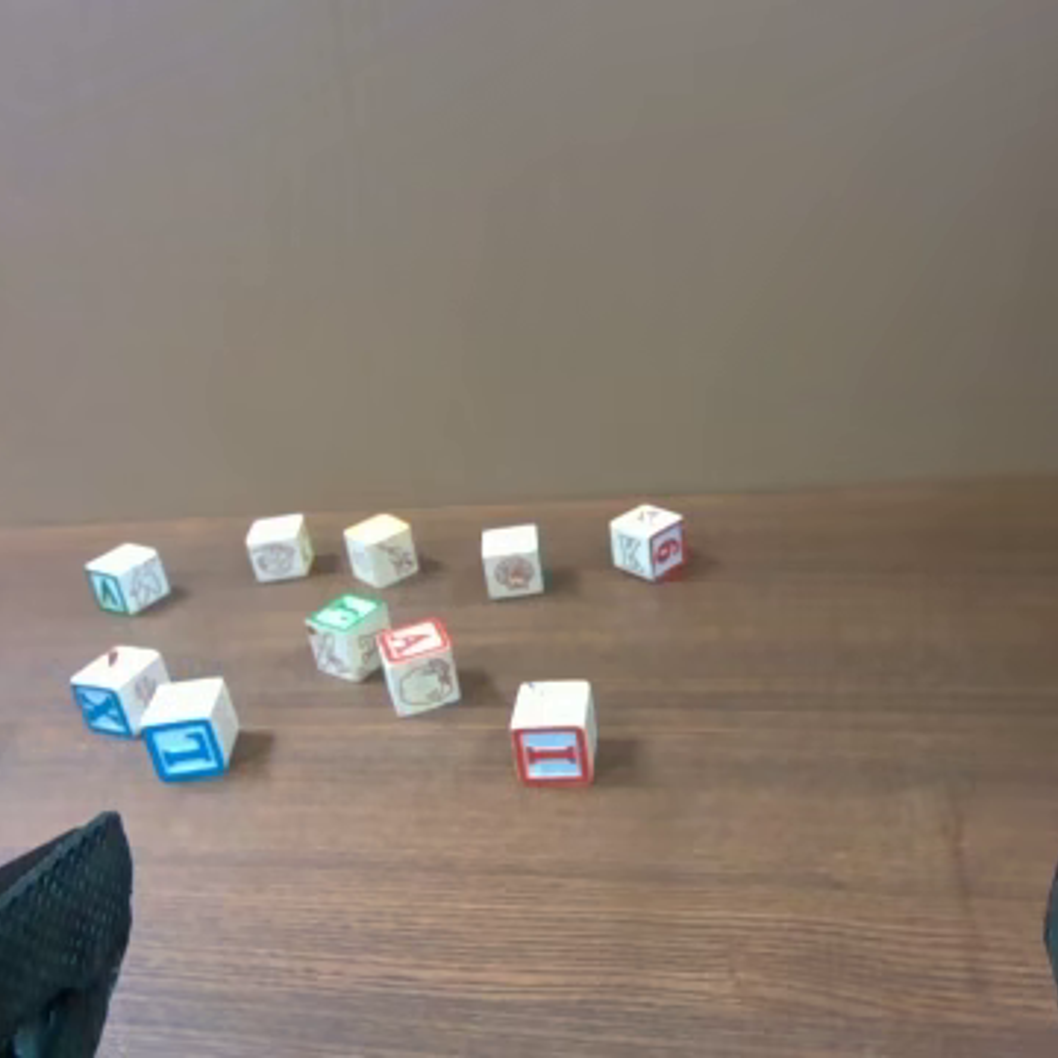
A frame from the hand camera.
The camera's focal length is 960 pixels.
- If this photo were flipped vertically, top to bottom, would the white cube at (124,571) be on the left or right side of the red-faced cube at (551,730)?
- left
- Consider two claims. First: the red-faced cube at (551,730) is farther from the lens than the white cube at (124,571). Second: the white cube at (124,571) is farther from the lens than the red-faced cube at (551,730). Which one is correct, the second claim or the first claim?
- the second claim
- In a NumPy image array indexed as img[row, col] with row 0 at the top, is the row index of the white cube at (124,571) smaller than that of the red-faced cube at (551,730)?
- yes
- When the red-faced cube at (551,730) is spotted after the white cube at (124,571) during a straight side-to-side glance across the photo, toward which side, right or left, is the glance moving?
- right
